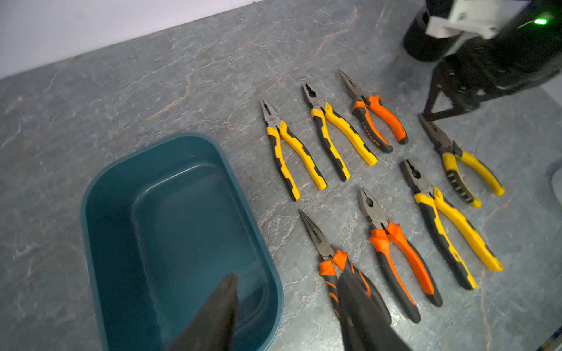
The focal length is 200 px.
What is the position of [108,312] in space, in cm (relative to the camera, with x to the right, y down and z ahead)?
(-16.8, 12.6, 18.9)

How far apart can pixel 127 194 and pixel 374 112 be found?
39.9 centimetres

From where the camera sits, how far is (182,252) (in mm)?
263

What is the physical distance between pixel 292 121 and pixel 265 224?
168mm

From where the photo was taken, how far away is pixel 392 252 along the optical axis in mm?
275

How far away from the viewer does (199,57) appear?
1.266 ft

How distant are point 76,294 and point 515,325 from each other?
0.557 metres

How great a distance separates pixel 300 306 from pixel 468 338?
0.210 metres

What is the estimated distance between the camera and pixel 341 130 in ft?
1.096

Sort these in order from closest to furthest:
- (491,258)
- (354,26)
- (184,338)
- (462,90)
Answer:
1. (184,338)
2. (462,90)
3. (491,258)
4. (354,26)

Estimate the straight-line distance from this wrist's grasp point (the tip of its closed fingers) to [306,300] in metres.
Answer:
0.189

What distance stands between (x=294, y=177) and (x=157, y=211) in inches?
8.01

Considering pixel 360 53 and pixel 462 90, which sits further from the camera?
pixel 360 53

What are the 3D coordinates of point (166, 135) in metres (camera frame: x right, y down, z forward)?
(-0.193, -0.057, 0.326)

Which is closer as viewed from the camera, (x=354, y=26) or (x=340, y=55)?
(x=340, y=55)

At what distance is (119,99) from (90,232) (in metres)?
0.242

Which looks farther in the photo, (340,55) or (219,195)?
(340,55)

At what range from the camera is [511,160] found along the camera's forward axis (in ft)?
1.084

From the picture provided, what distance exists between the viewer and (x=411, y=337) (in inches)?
9.53

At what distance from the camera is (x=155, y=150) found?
25.0 cm

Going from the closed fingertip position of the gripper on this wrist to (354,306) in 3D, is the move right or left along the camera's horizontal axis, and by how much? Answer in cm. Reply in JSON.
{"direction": "right", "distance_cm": 2.6}

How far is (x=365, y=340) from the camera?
64mm

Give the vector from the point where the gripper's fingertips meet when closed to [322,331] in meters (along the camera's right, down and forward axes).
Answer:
(0.047, 0.132, 0.146)

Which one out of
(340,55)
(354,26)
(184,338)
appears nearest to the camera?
(184,338)

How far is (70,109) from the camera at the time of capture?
1.109 feet

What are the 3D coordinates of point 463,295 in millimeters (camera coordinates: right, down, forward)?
(237, 152, 259)

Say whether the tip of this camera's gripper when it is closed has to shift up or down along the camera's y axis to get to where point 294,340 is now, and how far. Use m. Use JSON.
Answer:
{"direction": "down", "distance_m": 0.138}
